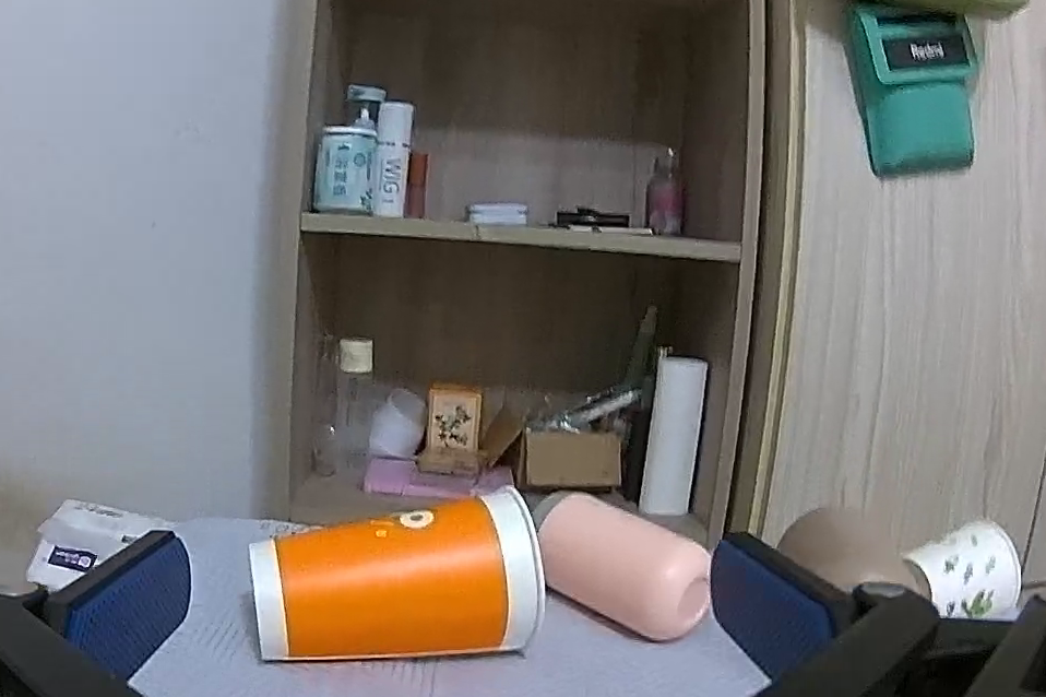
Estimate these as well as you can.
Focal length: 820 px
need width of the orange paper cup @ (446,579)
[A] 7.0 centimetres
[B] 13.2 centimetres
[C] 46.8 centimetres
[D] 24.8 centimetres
[A] 7.0 centimetres
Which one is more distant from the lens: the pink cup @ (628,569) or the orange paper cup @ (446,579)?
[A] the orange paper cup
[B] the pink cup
[B] the pink cup
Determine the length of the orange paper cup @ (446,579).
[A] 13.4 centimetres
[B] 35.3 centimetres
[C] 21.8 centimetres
[A] 13.4 centimetres
